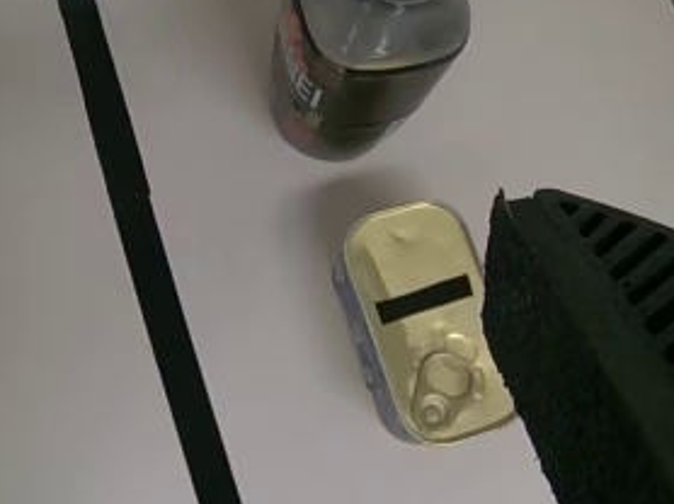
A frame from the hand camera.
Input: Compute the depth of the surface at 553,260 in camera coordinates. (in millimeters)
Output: 102 mm or so.
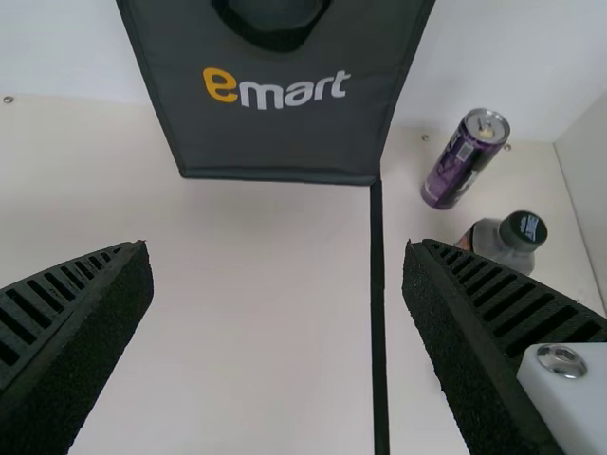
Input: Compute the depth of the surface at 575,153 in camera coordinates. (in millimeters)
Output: 582 mm or so.
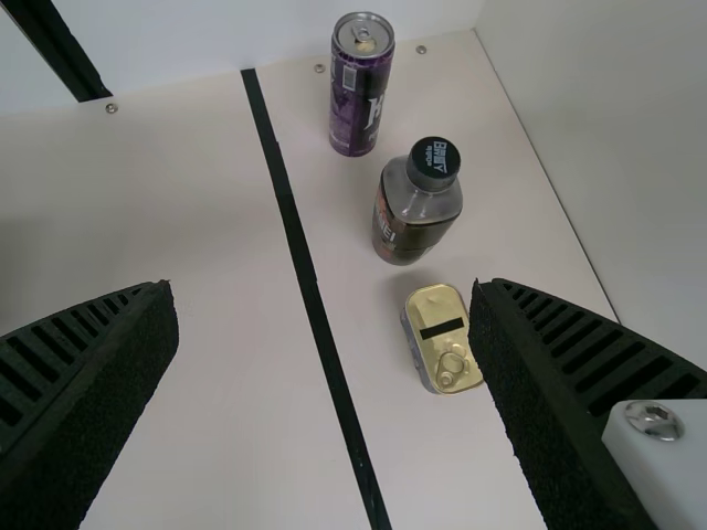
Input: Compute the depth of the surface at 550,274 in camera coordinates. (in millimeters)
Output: 481 mm or so.
